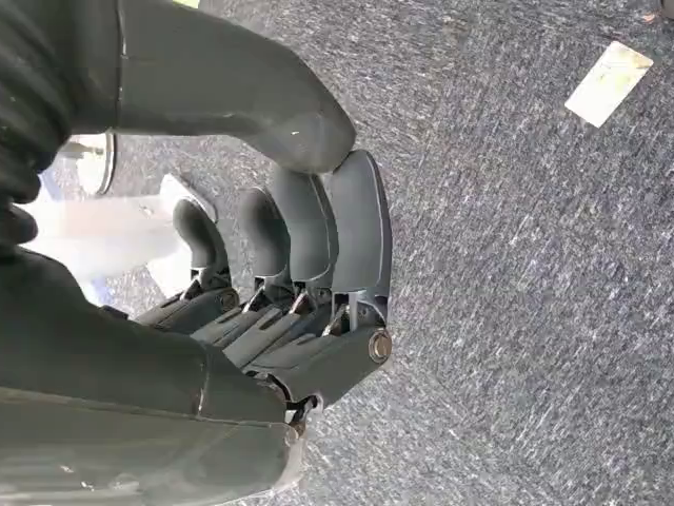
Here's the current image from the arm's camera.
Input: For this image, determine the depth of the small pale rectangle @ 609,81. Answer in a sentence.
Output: From the lens, the small pale rectangle @ 609,81 is about 53.9 cm away.
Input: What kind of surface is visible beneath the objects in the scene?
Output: The surface is a speckled grey carpet.
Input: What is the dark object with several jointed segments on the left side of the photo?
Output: It is a robotic hand with jointed fingers.
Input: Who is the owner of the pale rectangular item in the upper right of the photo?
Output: The photo does not show who owns it.
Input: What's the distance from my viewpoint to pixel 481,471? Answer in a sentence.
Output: From where the picture was taken, pixel 481,471 is about 66.0 cm away.
